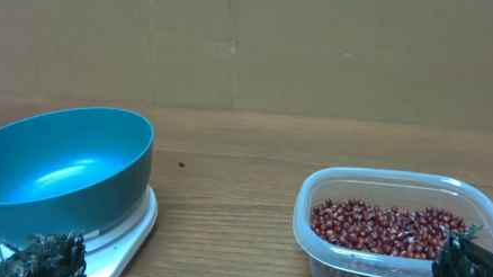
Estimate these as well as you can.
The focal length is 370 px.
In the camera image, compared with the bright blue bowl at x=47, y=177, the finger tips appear lower.
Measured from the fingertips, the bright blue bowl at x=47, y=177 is 0.363 m away.
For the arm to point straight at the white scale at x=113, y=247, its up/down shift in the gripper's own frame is 0.164 m down.
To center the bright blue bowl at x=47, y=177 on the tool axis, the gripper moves 0.227 m to the left and 0.141 m down.
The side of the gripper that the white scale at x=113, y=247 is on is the left.
